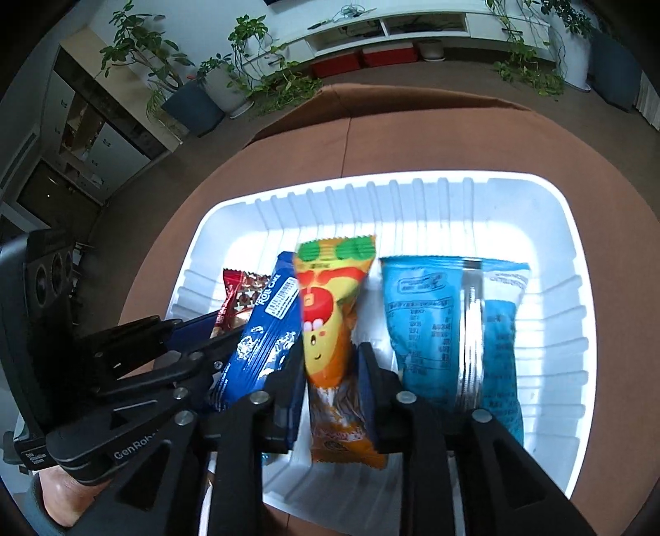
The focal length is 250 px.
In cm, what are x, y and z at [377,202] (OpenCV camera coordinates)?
(2.6, -4.7, 13.6)

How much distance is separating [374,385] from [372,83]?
157.2 cm

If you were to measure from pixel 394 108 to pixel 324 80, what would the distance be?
1.65m

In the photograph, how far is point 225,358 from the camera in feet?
0.36

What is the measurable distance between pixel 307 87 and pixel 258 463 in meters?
1.84

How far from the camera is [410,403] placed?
0.07 meters

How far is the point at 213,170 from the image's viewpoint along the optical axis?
136.9 cm

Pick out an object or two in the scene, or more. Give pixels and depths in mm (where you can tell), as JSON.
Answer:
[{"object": "orange-yellow cartoon snack", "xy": [326, 321], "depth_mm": 89}, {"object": "tray", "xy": [557, 231]}]

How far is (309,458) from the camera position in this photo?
0.11 m

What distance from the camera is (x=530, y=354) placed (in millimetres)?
87

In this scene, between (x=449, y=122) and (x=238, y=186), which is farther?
(x=238, y=186)

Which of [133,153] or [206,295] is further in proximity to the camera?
[133,153]

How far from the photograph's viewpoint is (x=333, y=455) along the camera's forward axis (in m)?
0.09

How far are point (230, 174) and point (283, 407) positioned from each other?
10.78 inches

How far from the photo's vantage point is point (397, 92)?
7.60 inches

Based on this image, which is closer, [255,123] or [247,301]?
[247,301]

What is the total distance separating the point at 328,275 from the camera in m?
0.09

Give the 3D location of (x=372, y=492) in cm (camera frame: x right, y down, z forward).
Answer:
(2.1, 10.4, 9.5)
